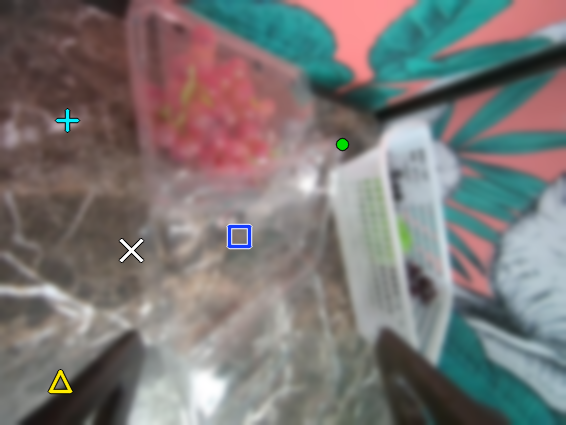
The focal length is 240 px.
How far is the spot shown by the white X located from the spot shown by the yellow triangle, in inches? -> 3.4
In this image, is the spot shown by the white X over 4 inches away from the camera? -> Yes.
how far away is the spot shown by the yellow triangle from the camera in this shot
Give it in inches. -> 5.6
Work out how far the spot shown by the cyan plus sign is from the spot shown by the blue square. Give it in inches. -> 6.8
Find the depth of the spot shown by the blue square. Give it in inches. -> 10.3
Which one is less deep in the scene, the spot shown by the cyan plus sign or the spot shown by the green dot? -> spot shown by the cyan plus sign
